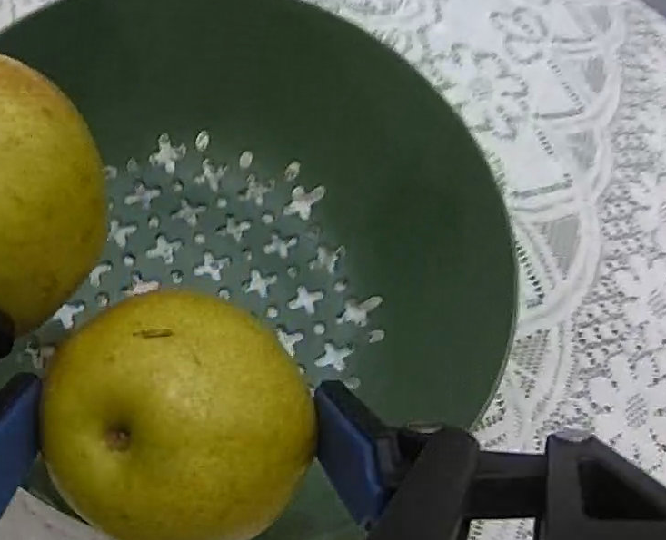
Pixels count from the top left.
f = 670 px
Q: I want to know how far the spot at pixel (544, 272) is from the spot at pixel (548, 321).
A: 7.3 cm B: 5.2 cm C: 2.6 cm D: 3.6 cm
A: C: 2.6 cm
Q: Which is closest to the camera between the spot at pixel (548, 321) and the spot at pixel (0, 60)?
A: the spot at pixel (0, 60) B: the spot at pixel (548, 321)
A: A: the spot at pixel (0, 60)
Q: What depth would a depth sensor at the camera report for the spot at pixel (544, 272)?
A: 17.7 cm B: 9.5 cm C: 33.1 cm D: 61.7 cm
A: C: 33.1 cm
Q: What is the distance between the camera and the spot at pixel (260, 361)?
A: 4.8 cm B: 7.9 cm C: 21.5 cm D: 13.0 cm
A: D: 13.0 cm
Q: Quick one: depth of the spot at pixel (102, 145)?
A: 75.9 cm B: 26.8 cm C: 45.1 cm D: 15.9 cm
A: B: 26.8 cm
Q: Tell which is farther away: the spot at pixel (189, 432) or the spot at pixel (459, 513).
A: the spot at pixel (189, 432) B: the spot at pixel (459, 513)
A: A: the spot at pixel (189, 432)
